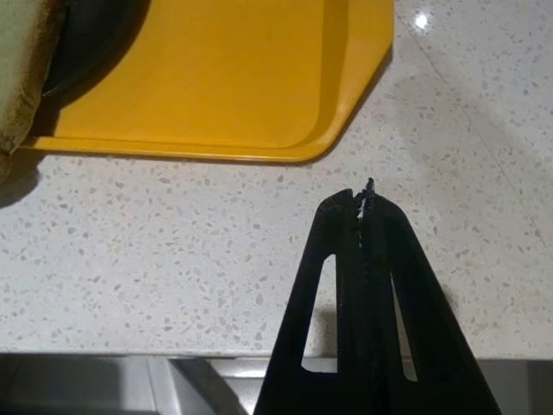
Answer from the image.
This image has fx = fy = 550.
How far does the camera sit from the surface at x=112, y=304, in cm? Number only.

26.7

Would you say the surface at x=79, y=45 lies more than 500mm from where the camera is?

No

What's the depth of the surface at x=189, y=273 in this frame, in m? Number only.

0.271

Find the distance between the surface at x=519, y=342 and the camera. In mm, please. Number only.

258

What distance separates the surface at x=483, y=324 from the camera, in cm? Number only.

26.2

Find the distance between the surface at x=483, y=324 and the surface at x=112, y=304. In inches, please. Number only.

7.1

